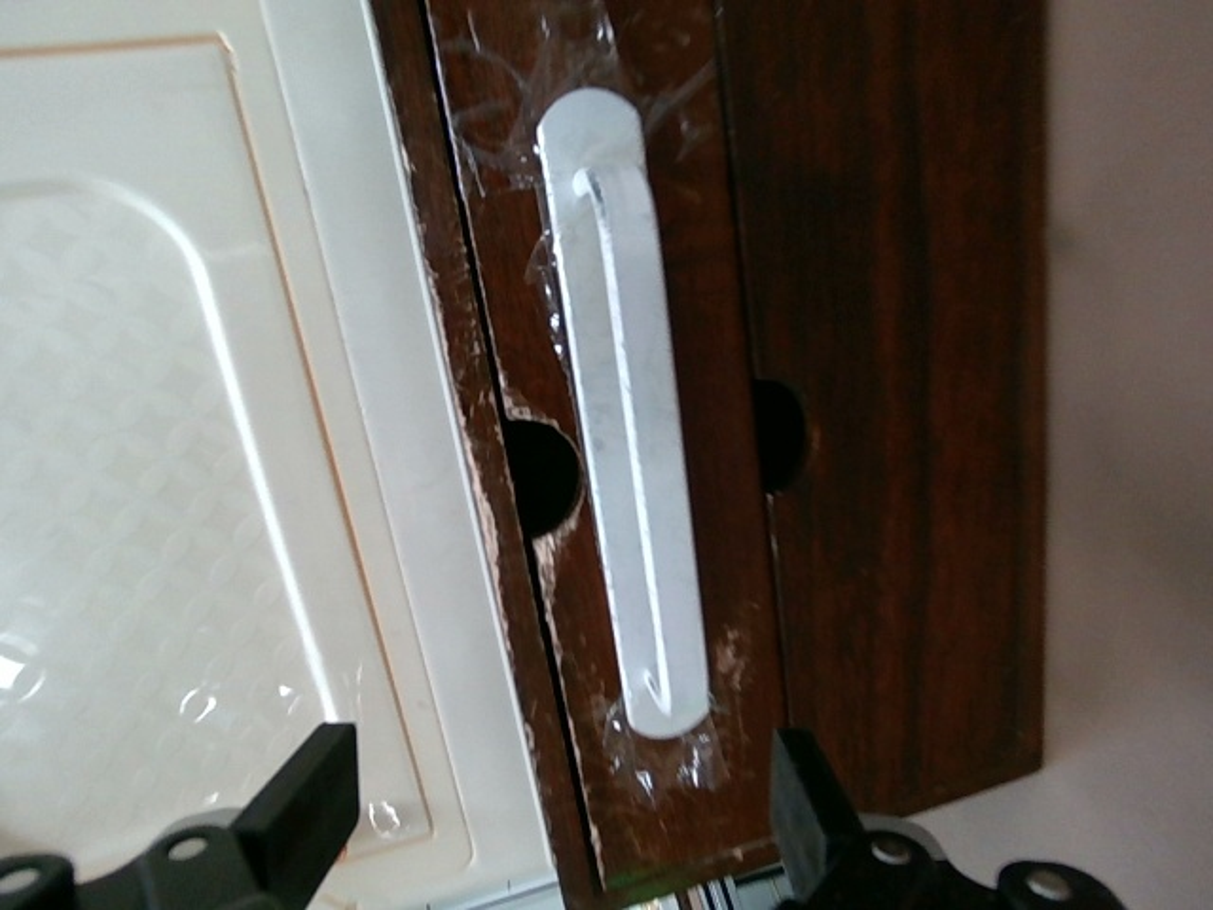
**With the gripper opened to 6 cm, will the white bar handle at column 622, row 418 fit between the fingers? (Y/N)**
Y

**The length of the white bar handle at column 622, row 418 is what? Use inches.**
8.3 in

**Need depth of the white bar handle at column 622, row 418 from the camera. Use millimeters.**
223 mm

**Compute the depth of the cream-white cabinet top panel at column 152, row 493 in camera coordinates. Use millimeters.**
227 mm

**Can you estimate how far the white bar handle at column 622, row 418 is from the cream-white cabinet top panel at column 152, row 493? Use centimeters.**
14.8 cm

